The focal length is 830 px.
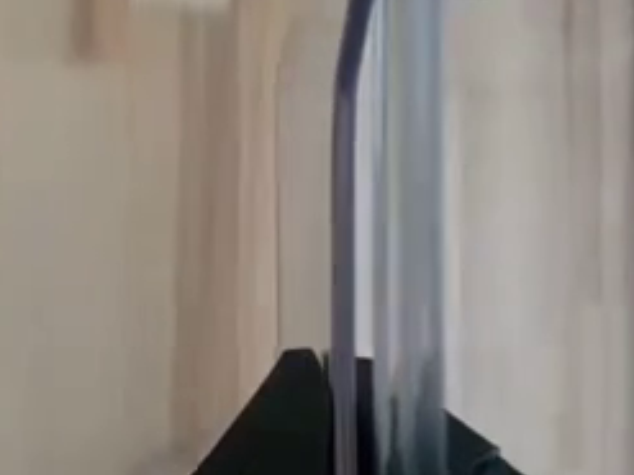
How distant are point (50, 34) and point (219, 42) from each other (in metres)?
0.068

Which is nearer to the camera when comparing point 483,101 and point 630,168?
point 483,101

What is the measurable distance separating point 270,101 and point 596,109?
0.192m

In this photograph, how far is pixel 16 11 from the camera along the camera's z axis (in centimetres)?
28.7

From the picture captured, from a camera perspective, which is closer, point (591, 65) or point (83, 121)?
point (83, 121)

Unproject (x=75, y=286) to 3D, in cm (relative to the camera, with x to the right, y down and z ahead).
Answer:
(-8.8, 1.8, 29.8)

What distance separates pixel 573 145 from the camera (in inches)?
17.05

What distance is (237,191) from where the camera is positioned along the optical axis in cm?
33.3

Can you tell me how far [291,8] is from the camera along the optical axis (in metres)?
0.347

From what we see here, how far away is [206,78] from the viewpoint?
1.069 ft

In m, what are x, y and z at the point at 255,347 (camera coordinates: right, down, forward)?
(-0.026, 0.045, 0.338)

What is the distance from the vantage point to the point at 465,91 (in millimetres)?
395

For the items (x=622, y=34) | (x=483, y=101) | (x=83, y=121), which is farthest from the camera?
(x=622, y=34)

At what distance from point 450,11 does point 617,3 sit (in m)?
0.114

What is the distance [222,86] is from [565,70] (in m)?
0.193

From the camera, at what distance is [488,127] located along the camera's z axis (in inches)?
15.86

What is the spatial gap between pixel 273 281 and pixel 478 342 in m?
0.115

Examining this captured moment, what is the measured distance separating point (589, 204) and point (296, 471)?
0.394 meters

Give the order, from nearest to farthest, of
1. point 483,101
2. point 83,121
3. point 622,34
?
point 83,121 → point 483,101 → point 622,34

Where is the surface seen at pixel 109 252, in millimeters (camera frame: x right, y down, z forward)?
(-78, 6, 305)

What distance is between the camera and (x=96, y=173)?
302mm

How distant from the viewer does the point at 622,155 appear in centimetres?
45.2

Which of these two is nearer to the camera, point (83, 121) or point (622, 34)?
point (83, 121)
